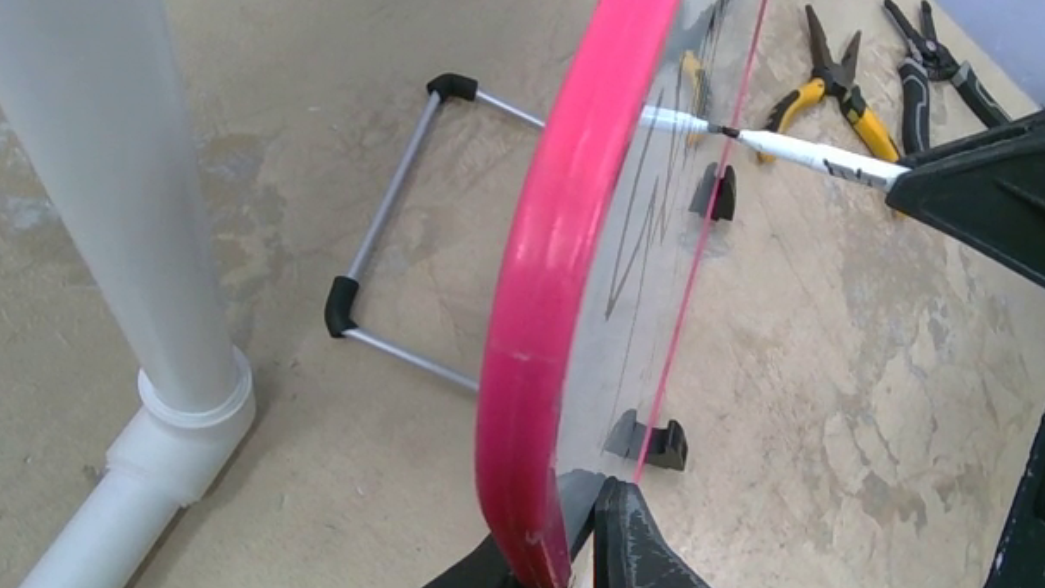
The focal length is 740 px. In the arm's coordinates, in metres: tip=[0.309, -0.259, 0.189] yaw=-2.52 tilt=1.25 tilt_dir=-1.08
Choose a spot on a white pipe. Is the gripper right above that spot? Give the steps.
White pipe: at (59, 14)
Spot straight below the gripper: (443, 586)
Offset right in the picture ≈ -0.089 m
Offset up in the picture ≈ 0.049 m
Picture right, in the arm's axes = (cos(yaw), sin(yaw)) = (cos(-2.52), sin(-2.52)) = (-0.813, -0.582)
Picture up, in the arm's axes = (-sin(yaw), cos(yaw)) = (0.582, -0.813)
Move = offset right × picture right + offset up × picture up = -0.089 × (-0.813, -0.582) + 0.049 × (0.582, -0.813) = (0.101, 0.012) m
Target = tip + move = (0.309, -0.259) + (0.101, 0.012) = (0.410, -0.247) m
Distance to move = √(0.101² + 0.012²) = 0.102 m
Lined up (within 0.02 m)? 0.102 ≥ 0.02, so no
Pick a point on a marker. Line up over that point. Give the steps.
Marker: at (832, 161)
Spot straight below the gripper: (443, 586)
Offset right in the picture ≈ 0.108 m
Offset up in the picture ≈ 0.143 m
Picture right, in the arm's axes = (cos(yaw), sin(yaw)) = (cos(-2.52), sin(-2.52)) = (-0.813, -0.582)
Picture up, in the arm's axes = (-sin(yaw), cos(yaw)) = (0.582, -0.813)
Move = offset right × picture right + offset up × picture up = 0.108 × (-0.813, -0.582) + 0.143 × (0.582, -0.813) = (-0.005, -0.179) m
Target = tip + move = (0.309, -0.259) + (-0.005, -0.179) = (0.304, -0.438) m
Distance to move = √((-0.005)² + (-0.179)²) = 0.179 m
Lined up before the move (within 0.02 m)? 0.179 ≥ 0.02, so no
